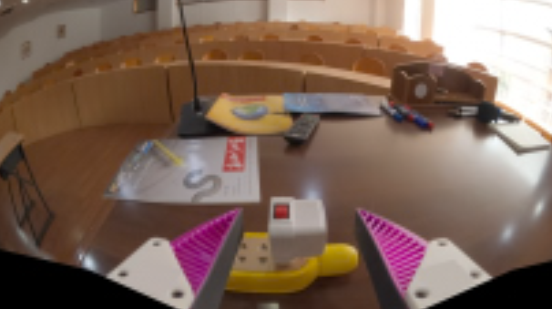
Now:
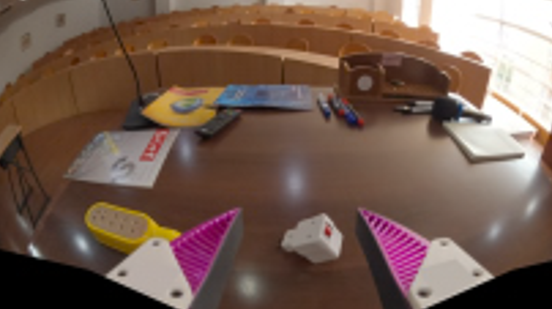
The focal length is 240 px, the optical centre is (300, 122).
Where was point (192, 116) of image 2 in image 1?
[263, 122]
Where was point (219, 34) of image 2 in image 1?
[229, 49]
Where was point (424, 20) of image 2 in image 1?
[427, 34]
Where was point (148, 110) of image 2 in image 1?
[212, 116]
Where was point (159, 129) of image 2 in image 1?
[231, 136]
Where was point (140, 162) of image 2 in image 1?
[226, 173]
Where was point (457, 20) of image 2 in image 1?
[458, 32]
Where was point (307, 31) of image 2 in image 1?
[318, 47]
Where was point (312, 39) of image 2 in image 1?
[324, 55]
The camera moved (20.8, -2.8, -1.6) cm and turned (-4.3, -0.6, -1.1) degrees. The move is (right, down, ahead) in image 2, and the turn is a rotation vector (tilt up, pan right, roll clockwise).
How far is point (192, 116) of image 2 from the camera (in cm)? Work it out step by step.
Same point in image 1: (263, 122)
Lens distortion: too large to triangulate
Estimated depth ≈ 59.7 cm
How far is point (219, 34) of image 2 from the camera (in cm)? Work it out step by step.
Same point in image 1: (229, 49)
Lens distortion: too large to triangulate
Estimated depth ≈ 333.4 cm
